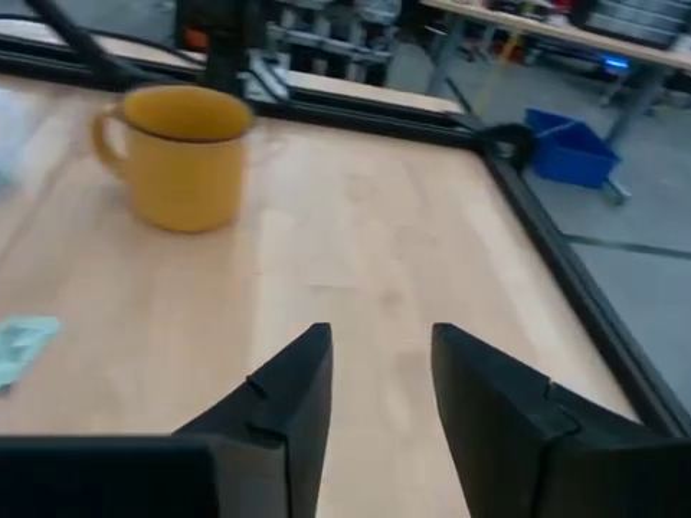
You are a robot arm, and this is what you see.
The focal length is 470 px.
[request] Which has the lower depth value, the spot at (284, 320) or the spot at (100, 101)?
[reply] It's the spot at (284, 320).
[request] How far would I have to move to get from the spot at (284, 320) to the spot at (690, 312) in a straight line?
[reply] Somewhere around 222.4 cm.
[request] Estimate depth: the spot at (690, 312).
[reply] I'd say 198.7 cm.
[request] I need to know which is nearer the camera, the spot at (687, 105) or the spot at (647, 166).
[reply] The spot at (647, 166) sits closer.
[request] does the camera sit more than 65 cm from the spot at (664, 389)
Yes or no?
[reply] no
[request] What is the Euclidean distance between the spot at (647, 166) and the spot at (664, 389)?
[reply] Roughly 344.2 cm.
